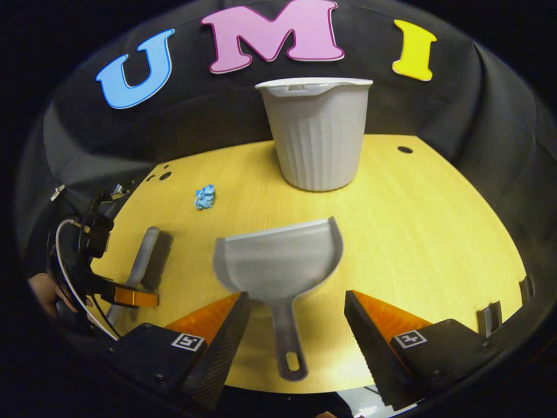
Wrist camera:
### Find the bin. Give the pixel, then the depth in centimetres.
(316, 132), 28.4 cm

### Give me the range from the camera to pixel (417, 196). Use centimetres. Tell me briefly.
Roughly 33.7 cm.

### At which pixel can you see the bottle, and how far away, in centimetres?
I don't see any bottle in this image.

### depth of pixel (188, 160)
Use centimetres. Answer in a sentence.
It's 66.9 cm away.

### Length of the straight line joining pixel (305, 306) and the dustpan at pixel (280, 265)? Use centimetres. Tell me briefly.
Looks like 8.2 cm.

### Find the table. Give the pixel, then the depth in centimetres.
(434, 232), 26.3 cm

